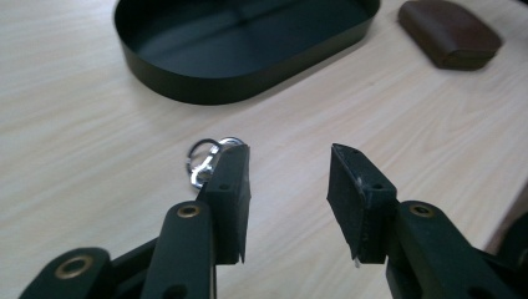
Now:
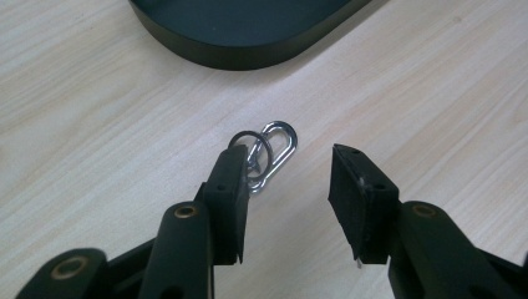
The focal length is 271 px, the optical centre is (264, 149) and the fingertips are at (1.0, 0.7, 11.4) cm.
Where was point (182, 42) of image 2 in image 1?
[161, 77]
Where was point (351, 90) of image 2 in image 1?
[294, 122]
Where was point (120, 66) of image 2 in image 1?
[106, 97]
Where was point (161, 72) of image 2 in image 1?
[139, 103]
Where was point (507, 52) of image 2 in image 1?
[410, 105]
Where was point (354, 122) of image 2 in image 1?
[297, 144]
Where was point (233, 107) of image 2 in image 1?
[196, 129]
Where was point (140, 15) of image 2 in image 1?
[130, 60]
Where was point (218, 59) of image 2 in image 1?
[189, 92]
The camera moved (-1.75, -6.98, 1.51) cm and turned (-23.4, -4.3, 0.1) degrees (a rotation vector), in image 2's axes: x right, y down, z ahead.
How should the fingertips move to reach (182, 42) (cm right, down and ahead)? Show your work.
In image 1: (161, 77)
Lens distortion: small
With the camera's turn undone = (161, 77) rotated by (23.4, 4.3, -0.1) degrees = (163, -60)
Shift in y = -60 − 42 = -102 px
Pixels from centre = -60 − 149 = -209 px
Depth = (focal length × move down − pixels from centre × move ahead) ÷ shift = (271 × (-6.98) − (-209) × 1.51) ÷ (-102) = (-1891.58 − (-315.59)) ÷ (-102) = -1575.99 ÷ (-102) = 15.5 cm
Right of the camera = (x − centre x) × depth ÷ focal length = (182 − 264) × 15.5 ÷ 271 = -4.7 cm
Down from the camera = (y − centre y) × depth ÷ focal length = (42 − 149) × 15.5 ÷ 271 = -6.1 cm
Offset = (right, down, depth) − fingertips = (-4.7, -6.1, 15.5) − (1.0, 0.7, 11.4) = (-5.7, -6.8, 4.1) cm
Between the fingers? no
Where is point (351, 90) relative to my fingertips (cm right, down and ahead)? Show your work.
In image 1: (294, 122)
Lens distortion: small
With the camera's turn undone = (294, 122) rotated by (23.4, 4.3, -0.1) degrees = (321, -3)
Shift in y = -3 − 90 = -93 px
Pixels from centre = -3 − 149 = -152 px
Depth = (focal length × move down − pixels from centre × move ahead) ÷ shift = (271 × (-6.98) − (-152) × 1.51) ÷ (-93) = (-1891.58 − (-229.52)) ÷ (-93) = -1662.06 ÷ (-93) = 17.9 cm
Right of the camera = (x − centre x) × depth ÷ focal length = (351 − 264) × 17.9 ÷ 271 = 5.7 cm
Down from the camera = (y − centre y) × depth ÷ focal length = (90 − 149) × 17.9 ÷ 271 = -3.9 cm
Offset = (right, down, depth) − fingertips = (5.7, -3.9, 17.9) − (1.0, 0.7, 11.4) = (4.7, -4.6, 6.5) cm
Between the fingers? no
